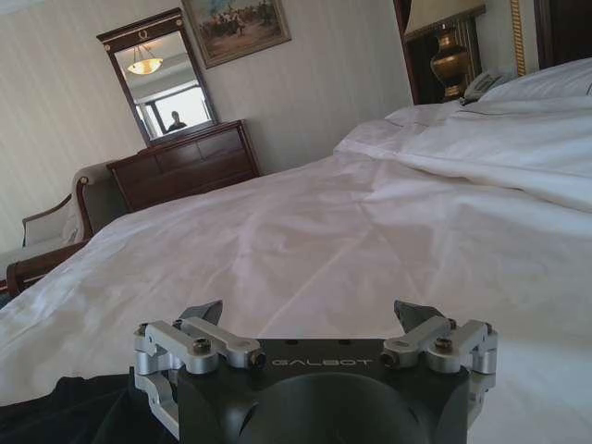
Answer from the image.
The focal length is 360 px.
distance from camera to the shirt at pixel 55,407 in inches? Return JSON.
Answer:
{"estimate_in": 16.5}
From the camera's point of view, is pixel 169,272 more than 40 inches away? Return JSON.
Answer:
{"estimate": false}
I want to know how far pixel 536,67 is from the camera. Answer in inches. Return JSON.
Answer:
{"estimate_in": 67.5}
